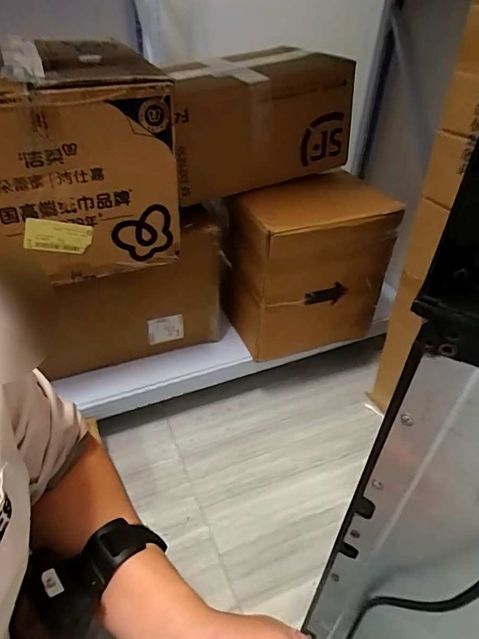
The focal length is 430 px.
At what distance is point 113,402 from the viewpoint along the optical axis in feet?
3.219

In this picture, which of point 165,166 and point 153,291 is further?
point 153,291

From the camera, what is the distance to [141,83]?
0.633 metres

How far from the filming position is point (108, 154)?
0.655 m

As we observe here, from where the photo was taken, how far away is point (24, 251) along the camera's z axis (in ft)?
2.260

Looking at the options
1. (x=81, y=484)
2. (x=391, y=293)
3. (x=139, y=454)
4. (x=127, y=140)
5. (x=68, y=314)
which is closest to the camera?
(x=81, y=484)

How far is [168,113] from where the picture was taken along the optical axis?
2.160 ft

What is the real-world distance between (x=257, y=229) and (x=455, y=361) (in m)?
0.676

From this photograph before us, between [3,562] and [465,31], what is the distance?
2.933 ft

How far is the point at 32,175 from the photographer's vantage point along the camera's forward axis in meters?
0.635

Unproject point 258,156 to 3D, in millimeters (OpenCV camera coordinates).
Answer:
(43, -378, 995)

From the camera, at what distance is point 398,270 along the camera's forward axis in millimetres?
1229

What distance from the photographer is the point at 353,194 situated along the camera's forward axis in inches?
36.84

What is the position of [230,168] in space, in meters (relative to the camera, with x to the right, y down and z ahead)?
(-0.022, -0.363, 1.030)

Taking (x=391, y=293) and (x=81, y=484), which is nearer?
(x=81, y=484)

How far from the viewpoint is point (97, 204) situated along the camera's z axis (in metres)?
0.697

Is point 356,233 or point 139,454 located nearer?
point 356,233

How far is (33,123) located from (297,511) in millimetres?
869

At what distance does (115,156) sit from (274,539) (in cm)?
79.0

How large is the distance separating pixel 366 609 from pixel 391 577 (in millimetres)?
49

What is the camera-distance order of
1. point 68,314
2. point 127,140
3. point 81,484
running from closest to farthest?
point 81,484 < point 127,140 < point 68,314

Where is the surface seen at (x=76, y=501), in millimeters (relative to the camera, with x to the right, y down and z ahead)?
(-149, 165, 380)

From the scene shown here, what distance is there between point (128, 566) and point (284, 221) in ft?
2.201
